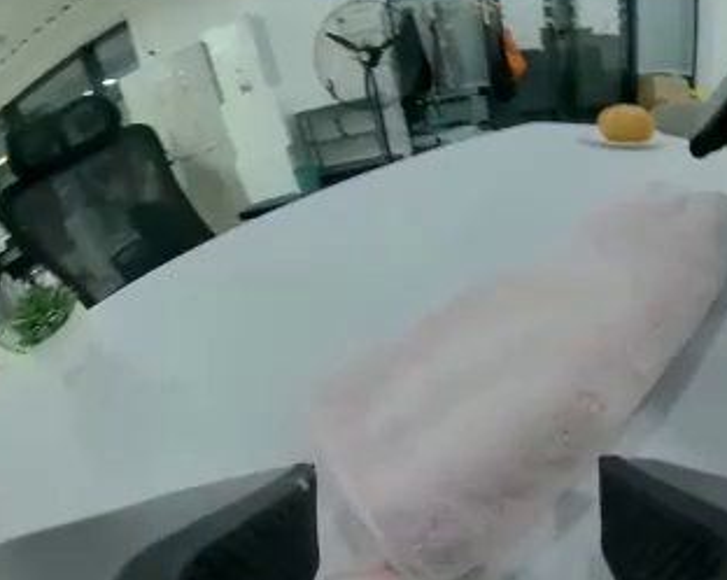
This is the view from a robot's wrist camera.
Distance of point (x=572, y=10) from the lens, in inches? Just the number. 100.0
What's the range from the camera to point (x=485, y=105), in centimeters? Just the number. 317.2
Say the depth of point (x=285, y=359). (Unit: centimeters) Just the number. 24.6
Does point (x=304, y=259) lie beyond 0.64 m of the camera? nope
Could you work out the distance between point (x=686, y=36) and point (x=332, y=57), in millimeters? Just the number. 3920
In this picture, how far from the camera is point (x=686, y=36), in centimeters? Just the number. 235.3
